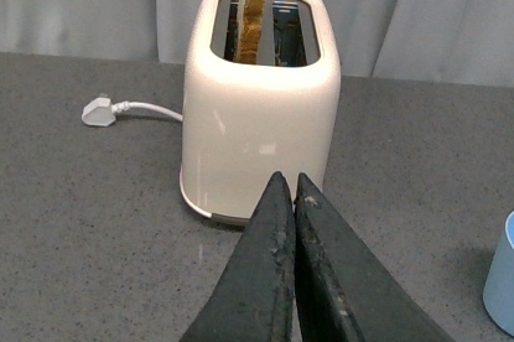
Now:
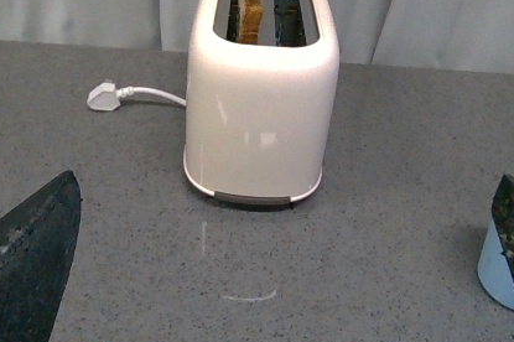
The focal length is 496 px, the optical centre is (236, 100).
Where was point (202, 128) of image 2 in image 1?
[199, 149]
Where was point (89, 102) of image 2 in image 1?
[84, 117]
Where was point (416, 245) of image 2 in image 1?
[419, 270]
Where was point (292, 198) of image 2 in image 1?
hidden
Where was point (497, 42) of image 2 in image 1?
[500, 56]
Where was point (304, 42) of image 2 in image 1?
[304, 60]
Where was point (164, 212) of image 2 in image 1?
[159, 234]
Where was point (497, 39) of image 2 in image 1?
[500, 52]
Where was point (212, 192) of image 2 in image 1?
[209, 214]
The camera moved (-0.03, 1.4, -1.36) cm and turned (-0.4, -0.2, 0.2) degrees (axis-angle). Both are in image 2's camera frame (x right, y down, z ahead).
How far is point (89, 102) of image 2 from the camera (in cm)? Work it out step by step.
In image 1: (84, 117)
Lens distortion: small
Corrected for the turn = (84, 117) rotated by (0.4, 0.2, -0.2) degrees = (86, 114)
Parallax in y = 114 − 102 = 12 px
Pixels from centre = 114 − 100 = 14 px
Depth = (focal length × move down − pixels from centre × move ahead) ÷ parallax = (496 × 1.4 − 14 × (-1.36)) ÷ 12 = (694.4 − (-19.04)) ÷ 12 = 713.44 ÷ 12 = 59.5 cm
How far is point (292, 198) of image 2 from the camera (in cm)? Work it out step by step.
In image 1: hidden, so can't triangulate
Estimated depth ≈ 46.9 cm
